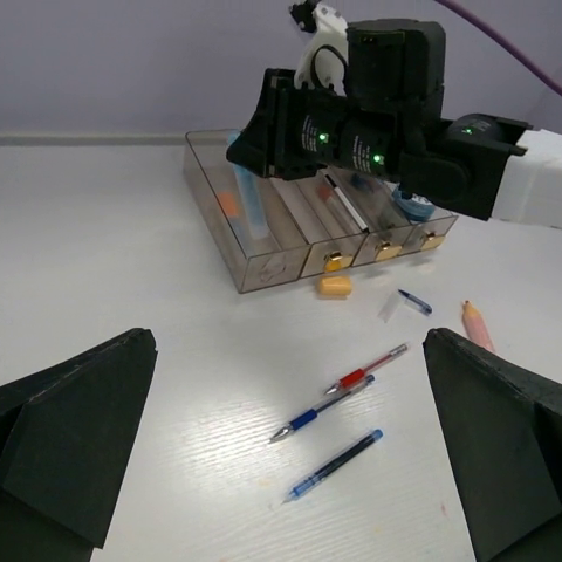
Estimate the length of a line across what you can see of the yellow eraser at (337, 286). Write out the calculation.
Physical span ≈ 4.3 cm
Endpoints: (316, 286), (351, 286)
Apparent span = 351 - 316 = 35 px
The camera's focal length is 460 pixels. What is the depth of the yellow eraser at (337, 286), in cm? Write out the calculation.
Depth = focal length * physical span / apparent span = 460 * 4.3 / 35 = 56.5 cm
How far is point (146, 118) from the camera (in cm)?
65.4
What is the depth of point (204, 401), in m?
0.440
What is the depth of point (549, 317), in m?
0.645
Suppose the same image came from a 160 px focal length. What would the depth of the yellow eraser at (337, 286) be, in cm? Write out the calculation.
Depth = focal length * physical span / apparent span = 160 * 4.3 / 35 = 19.7 cm
